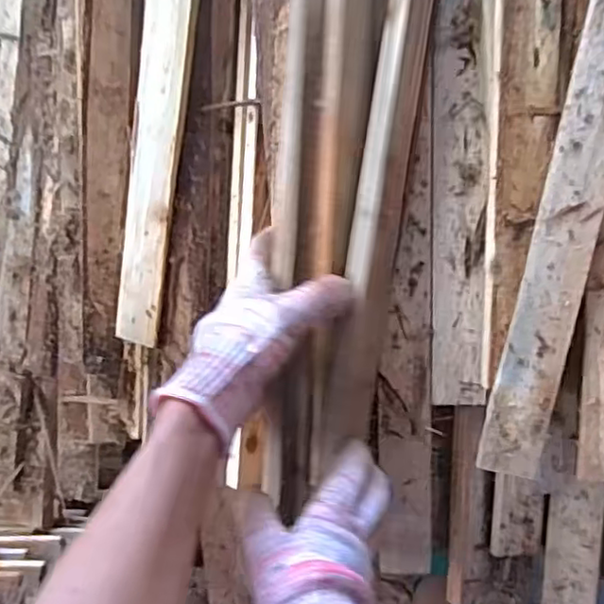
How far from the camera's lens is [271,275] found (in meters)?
0.459

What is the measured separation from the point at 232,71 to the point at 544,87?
271 millimetres

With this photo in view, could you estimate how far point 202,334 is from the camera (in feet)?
1.437

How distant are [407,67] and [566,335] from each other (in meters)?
0.212

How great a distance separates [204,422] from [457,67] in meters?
0.309

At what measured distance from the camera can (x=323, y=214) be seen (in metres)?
0.449

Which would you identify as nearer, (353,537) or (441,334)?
(353,537)

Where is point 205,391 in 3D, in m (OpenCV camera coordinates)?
(-0.057, 0.055, 0.392)

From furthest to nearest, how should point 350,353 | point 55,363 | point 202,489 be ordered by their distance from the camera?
point 55,363 > point 350,353 > point 202,489

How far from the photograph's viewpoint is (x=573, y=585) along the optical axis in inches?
19.99

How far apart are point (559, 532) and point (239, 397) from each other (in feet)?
0.965

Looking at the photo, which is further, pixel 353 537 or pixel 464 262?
pixel 464 262

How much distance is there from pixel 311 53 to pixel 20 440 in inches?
21.49

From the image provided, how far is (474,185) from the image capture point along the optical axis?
18.90 inches

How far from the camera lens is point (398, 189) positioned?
18.37 inches

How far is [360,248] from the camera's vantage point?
454mm

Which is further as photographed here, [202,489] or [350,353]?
[350,353]

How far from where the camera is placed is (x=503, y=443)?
17.68 inches

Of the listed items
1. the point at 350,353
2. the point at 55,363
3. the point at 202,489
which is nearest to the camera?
the point at 202,489

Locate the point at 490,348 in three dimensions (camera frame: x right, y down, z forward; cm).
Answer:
(13.7, 3.5, 46.5)

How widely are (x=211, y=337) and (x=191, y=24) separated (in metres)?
0.288

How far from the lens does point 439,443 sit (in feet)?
1.739

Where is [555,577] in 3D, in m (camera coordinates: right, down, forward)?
(0.209, 0.227, 0.513)
